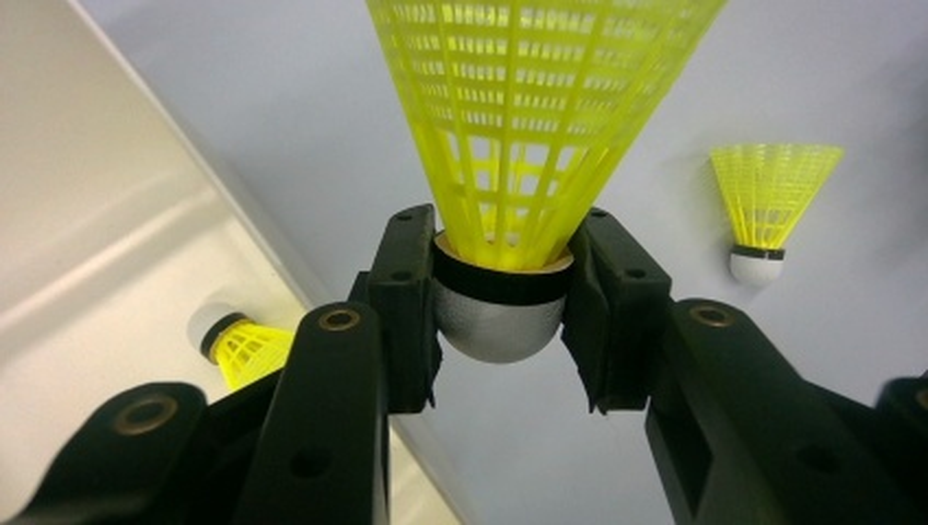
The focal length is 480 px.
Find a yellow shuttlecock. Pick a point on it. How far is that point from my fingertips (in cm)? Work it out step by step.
Where the fingertips would meet: at (485, 242), depth ≈ 10.8 cm
Yellow shuttlecock: at (771, 176), depth ≈ 25.2 cm
Ahead = object depth - fingertip depth = 25.2 - 10.8 = 14.4 cm
Right of the fingertips ≈ 16.0 cm
Down from the fingertips ≈ -4.2 cm
Total distance = √(ahead² + right² + down²) = √(14.4² + 16.0² + (-4.2)²) = 21.9 cm
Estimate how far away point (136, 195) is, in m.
0.248
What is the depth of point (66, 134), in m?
0.247
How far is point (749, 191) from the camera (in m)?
0.262
